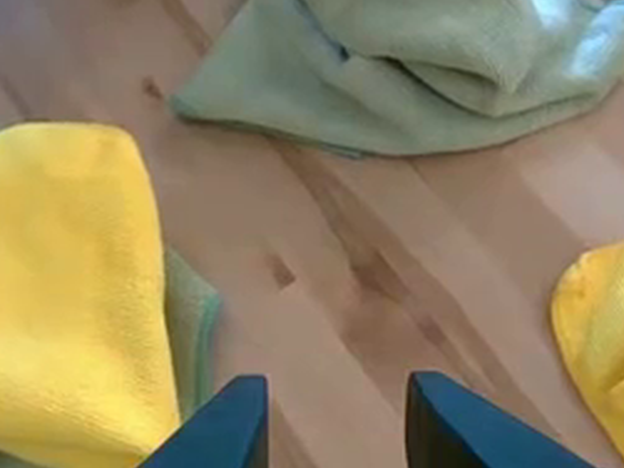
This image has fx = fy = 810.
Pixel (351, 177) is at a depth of 44.6 cm.
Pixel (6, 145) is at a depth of 39.0 cm.
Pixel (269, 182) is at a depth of 44.7 cm.
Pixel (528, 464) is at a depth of 7.7 cm.
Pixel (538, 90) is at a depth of 43.9 cm.
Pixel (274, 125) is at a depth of 45.3 cm.
